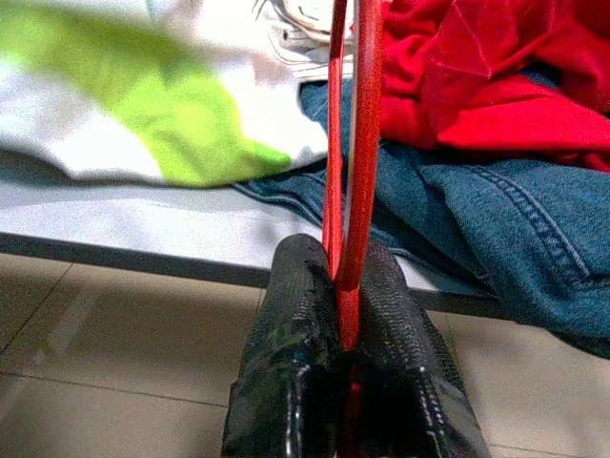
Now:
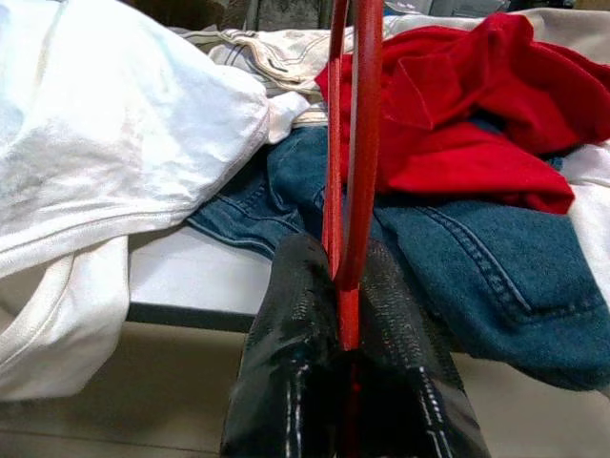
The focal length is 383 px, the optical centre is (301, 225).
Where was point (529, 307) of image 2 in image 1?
[588, 273]
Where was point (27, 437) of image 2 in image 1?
[54, 382]
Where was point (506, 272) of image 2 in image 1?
[565, 234]
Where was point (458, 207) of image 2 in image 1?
[511, 166]
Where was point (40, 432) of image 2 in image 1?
[66, 379]
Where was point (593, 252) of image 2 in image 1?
out of view
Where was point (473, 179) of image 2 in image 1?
[528, 136]
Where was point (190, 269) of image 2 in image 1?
[221, 224]
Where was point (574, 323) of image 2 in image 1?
out of view
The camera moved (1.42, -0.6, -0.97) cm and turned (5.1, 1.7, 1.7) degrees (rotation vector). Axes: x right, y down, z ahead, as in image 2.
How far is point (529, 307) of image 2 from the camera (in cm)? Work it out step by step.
Match in image 1: (588, 273)
Lens distortion: small
Corrected for the turn = (588, 273) rotated by (-5.1, -1.7, -1.7) degrees = (576, 298)
Parallax in x = 576 − 529 = 47 px
Pixels from centre = 576 − 301 = 275 px
Depth = (focal length × move right − pixels from centre × move ahead) ÷ parallax = (383 × 1.42 − 275 × (-0.97)) ÷ 47 = (543.86 − (-266.75)) ÷ 47 = 810.61 ÷ 47 = 17.2 cm
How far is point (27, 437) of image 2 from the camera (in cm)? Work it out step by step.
Match in image 1: (54, 382)
Lens distortion: small
Corrected for the turn = (54, 382) rotated by (-5.1, -1.7, -1.7) degrees = (32, 435)
Parallax in x = 32 − 27 = 5 px, too small to triangulate
Estimated depth ≈ 82.6 cm
